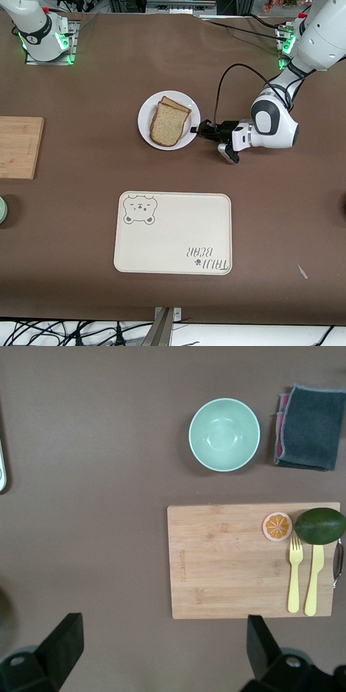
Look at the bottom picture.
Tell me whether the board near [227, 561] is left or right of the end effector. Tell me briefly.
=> Right, as far as I can tell.
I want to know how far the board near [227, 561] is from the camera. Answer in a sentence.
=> The depth is 56.0 cm.
